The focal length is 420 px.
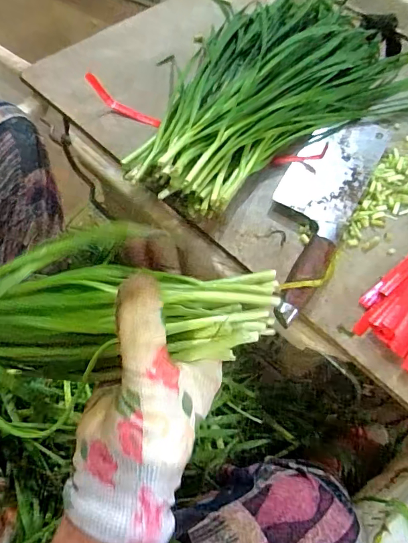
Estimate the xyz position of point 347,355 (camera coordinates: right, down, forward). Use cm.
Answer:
(13.7, 8.0, 41.0)

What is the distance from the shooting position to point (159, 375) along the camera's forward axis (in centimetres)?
20.1

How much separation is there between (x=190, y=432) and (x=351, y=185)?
1.233 feet

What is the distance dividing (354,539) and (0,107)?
46.1 centimetres

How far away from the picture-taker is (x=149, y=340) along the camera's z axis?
0.642 ft

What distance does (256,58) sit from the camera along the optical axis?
0.53m

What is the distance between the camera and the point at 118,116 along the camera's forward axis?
53.6 cm

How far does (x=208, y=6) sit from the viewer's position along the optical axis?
0.67m

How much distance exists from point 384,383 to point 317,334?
7.2 cm

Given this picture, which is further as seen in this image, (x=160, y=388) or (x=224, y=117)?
(x=224, y=117)

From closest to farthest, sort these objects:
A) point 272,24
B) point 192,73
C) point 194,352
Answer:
point 194,352 → point 192,73 → point 272,24

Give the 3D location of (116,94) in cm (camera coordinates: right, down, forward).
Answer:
(-11.8, -24.0, 55.8)

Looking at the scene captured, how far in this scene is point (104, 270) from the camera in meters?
0.26

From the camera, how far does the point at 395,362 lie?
0.40m

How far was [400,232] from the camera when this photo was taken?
488 millimetres

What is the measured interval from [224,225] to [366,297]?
16.5 cm

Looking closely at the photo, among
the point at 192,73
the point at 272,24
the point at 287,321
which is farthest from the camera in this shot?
the point at 272,24

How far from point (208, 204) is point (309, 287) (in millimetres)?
131

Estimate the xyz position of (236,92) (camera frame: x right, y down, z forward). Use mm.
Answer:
(38, -208, 482)

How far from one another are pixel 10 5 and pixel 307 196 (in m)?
1.38

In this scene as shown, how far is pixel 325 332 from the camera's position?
0.42 metres

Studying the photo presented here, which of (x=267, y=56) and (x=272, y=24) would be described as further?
(x=272, y=24)
